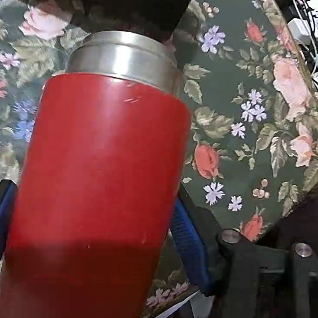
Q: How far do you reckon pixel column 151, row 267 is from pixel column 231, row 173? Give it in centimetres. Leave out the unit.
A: 10.6
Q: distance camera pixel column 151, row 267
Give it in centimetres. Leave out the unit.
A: 9.1
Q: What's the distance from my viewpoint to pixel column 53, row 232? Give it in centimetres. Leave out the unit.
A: 7.5
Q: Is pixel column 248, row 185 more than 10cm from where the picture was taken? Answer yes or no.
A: yes
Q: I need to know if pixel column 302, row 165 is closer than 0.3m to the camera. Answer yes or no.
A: yes
